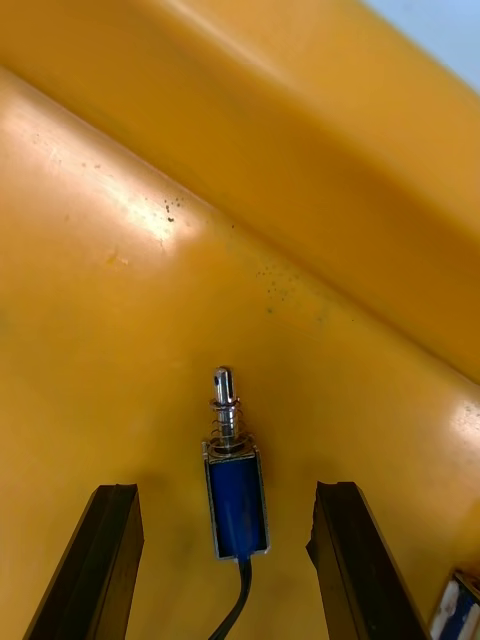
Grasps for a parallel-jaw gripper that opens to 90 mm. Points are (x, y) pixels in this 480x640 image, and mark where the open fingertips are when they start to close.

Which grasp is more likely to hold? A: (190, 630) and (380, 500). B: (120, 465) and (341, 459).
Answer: B

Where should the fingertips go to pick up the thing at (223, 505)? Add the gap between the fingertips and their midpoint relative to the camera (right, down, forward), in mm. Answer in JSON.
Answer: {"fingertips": [[169, 503], [299, 481]], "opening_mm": 38, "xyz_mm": [2, 53, 114]}

